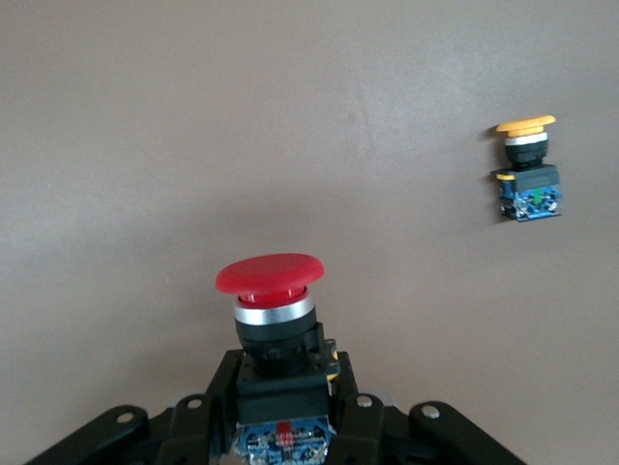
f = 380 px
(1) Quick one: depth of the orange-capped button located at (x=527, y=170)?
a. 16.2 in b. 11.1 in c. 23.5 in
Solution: b. 11.1 in
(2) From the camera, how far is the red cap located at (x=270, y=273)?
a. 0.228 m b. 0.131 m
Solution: b. 0.131 m
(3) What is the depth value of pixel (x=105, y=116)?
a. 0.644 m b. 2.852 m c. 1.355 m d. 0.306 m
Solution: d. 0.306 m
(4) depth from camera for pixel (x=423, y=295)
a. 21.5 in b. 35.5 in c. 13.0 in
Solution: c. 13.0 in
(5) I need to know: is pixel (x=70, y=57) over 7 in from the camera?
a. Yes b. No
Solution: a. Yes
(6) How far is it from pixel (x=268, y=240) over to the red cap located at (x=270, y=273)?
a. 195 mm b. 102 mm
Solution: a. 195 mm
